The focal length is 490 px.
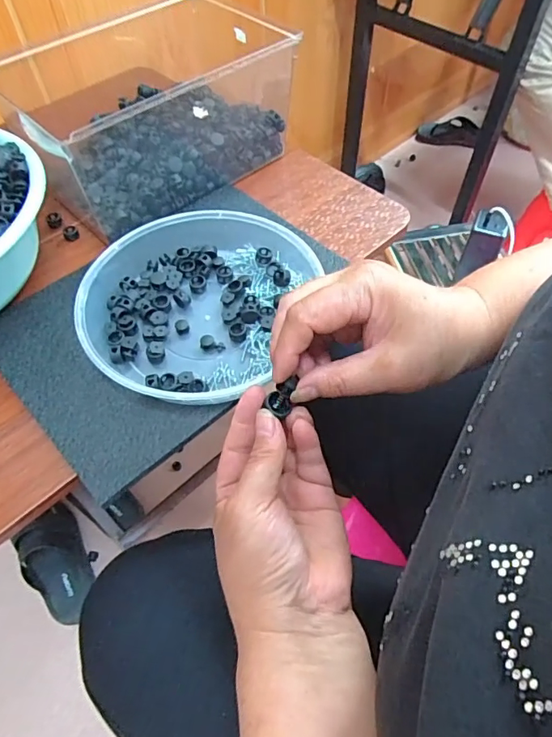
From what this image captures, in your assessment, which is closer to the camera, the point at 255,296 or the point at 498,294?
the point at 498,294

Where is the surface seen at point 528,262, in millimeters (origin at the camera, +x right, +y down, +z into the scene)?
(149, -62, 290)

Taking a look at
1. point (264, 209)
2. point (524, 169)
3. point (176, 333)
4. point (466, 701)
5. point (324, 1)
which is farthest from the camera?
point (524, 169)

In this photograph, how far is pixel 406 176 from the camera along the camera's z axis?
1.64 m

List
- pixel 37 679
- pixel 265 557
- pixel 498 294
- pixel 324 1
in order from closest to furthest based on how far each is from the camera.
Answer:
pixel 265 557, pixel 498 294, pixel 37 679, pixel 324 1

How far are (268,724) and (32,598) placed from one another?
3.005 feet

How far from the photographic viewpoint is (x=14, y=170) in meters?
0.53

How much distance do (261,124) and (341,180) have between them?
0.13 metres

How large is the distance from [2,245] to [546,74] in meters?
1.03

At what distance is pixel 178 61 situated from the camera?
3.315 feet

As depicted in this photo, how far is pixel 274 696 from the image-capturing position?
221 mm

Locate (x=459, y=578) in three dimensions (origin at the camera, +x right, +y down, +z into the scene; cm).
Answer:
(5.0, 5.7, 13.4)

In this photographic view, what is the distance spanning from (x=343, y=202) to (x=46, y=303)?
1.236ft

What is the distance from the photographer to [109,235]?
582 mm

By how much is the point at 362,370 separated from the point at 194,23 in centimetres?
95.6

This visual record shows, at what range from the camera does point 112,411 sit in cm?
44.9

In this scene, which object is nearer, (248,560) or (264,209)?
(248,560)

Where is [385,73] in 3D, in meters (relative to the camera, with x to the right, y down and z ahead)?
(0.443, -1.192, 1.989)

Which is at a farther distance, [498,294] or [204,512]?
[204,512]

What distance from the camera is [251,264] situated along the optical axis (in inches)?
21.34

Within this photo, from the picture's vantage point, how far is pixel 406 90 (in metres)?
2.07

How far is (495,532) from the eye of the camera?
5.45 inches
